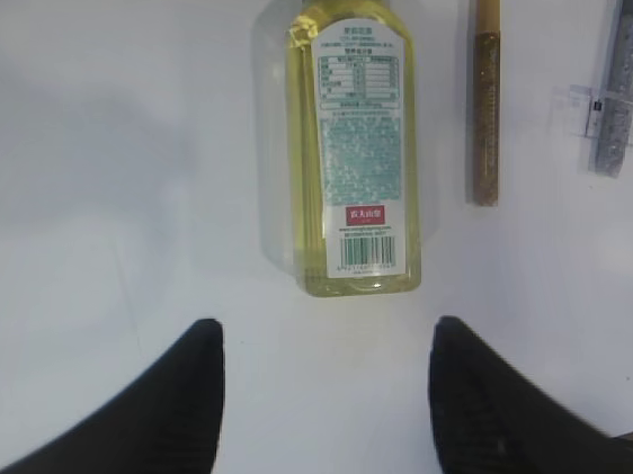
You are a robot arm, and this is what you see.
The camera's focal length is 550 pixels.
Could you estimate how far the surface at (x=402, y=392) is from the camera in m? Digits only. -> 0.324
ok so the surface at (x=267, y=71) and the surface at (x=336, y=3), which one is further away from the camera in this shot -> surface at (x=267, y=71)
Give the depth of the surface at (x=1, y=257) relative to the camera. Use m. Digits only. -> 0.284
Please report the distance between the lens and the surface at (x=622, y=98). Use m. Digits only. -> 0.325
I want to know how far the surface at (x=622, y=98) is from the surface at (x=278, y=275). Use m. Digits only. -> 0.227
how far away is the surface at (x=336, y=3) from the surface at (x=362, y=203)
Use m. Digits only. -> 0.092
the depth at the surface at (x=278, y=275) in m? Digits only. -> 0.308
